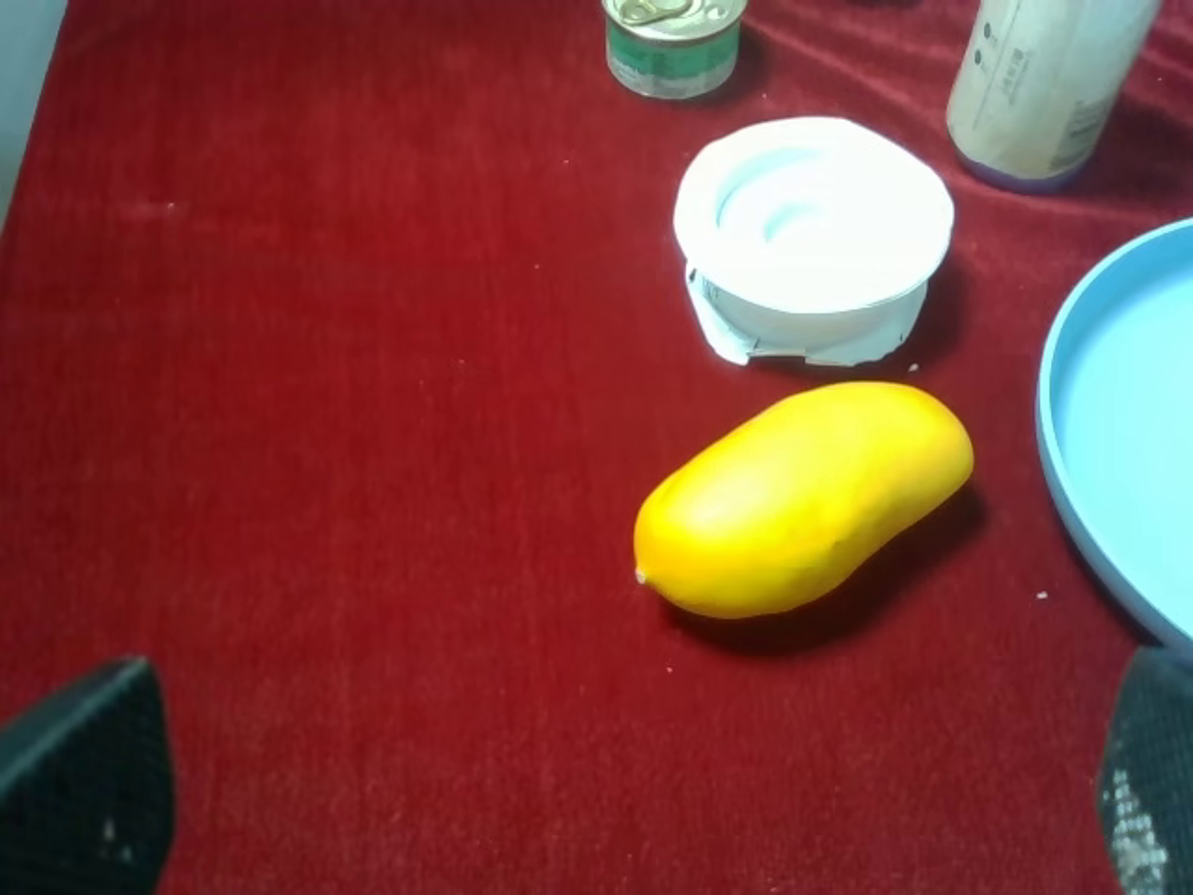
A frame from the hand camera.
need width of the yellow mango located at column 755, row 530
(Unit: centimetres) 5.8
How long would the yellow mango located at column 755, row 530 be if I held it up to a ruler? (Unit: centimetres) 11.2
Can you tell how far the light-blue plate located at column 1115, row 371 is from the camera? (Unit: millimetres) 428
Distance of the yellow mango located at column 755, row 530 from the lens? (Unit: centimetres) 34.0
